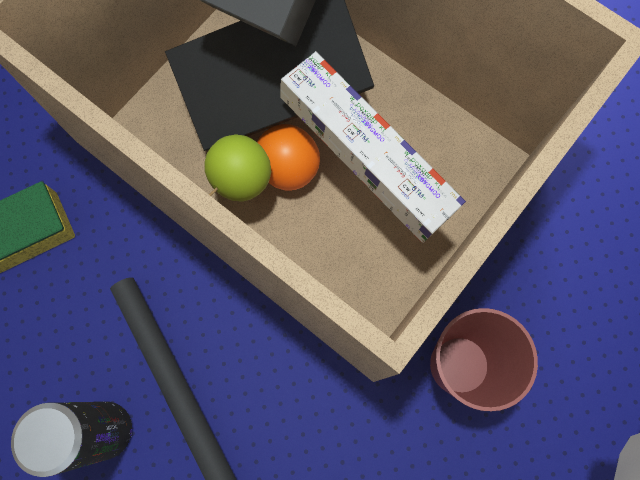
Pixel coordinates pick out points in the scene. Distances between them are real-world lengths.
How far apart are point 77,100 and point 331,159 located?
28.5 cm

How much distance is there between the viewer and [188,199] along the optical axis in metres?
0.417

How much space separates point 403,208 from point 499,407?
176 millimetres

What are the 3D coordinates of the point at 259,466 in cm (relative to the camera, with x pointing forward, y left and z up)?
(58.3, 5.7, -21.2)

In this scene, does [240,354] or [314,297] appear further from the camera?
[240,354]

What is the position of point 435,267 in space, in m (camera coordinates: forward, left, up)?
(0.625, -0.116, -0.028)

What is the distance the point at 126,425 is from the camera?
0.572m

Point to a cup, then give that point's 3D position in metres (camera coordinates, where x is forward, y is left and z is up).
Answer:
(485, 360), at (0.601, -0.160, -0.116)

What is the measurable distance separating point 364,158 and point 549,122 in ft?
0.640

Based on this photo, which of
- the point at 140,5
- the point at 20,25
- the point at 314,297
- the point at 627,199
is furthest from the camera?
the point at 627,199

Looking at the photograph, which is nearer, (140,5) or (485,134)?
(140,5)

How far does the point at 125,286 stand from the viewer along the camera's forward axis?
0.601 m

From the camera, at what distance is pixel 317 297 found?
40.0cm

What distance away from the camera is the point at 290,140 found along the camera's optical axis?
0.590 meters

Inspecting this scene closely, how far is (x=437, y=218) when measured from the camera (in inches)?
20.01

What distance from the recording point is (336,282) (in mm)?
622

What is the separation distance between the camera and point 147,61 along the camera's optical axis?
0.654 meters

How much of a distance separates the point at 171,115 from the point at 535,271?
41.2 centimetres
